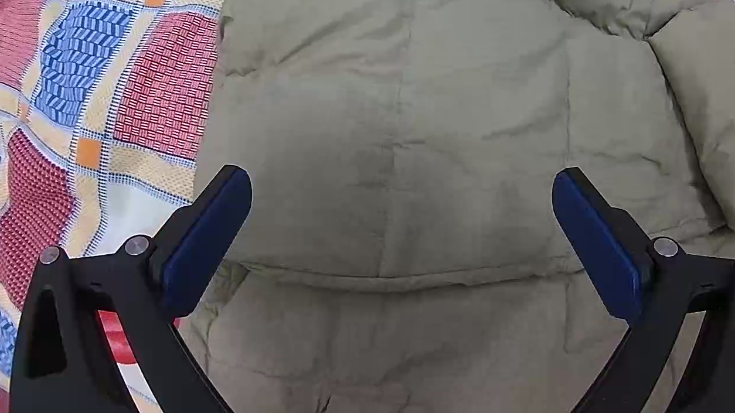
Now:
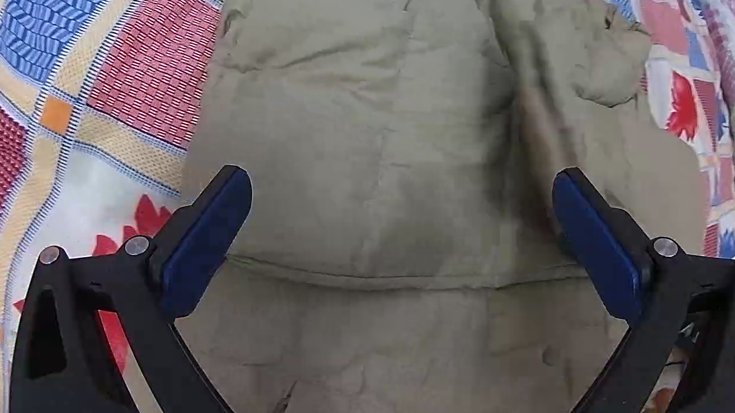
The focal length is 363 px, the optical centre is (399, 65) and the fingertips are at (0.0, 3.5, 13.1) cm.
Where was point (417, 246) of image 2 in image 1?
[448, 235]
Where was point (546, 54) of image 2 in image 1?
out of view
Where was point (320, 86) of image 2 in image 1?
[320, 72]
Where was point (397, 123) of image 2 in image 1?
[410, 94]
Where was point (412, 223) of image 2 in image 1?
[440, 208]
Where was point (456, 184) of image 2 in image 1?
[492, 154]
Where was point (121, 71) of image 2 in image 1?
[140, 102]
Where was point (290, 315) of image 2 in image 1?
[320, 324]
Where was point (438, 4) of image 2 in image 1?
out of view
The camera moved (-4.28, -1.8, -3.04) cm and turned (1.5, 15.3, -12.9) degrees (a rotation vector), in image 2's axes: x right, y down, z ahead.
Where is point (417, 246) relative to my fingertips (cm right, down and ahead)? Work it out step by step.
Same point in image 1: (448, 235)
Lens distortion: large, but it mostly cancels out here
With the camera's turn undone = (448, 235) rotated by (-1.5, -15.3, 12.9) degrees = (310, 245)
Shift in x = 310 − 417 = -107 px
Pixels from centre = 310 − 399 = -89 px
Depth = (focal length × move right − pixels from centre × move ahead) / shift = (363 × (-4.28) − (-89) × (-3.04)) / (-107) = (-1553.64 − 270.56) / (-107) = -1824.2 / (-107) = 17.0 cm
Right of the camera ≈ 0.9 cm
Down from the camera ≈ 9.3 cm
Offset = (right, down, depth) − fingertips = (0.9, 9.3, 17.0) − (0.0, 3.5, 13.1) = (0.9, 5.8, 3.9) cm
Would the fingertips close on that exact spot? no
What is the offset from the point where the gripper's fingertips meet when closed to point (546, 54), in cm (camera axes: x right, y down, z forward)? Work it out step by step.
Same point in image 1: out of view, so can't triangulate
Depth by eye ≈ 29.0 cm
Right of the camera ≈ 12.4 cm
Down from the camera ≈ -0.9 cm
Offset = (right, down, depth) − fingertips = (12.4, -0.9, 29.0) − (0.0, 3.5, 13.1) = (12.4, -4.4, 15.9) cm
Would the fingertips close on that exact spot? no
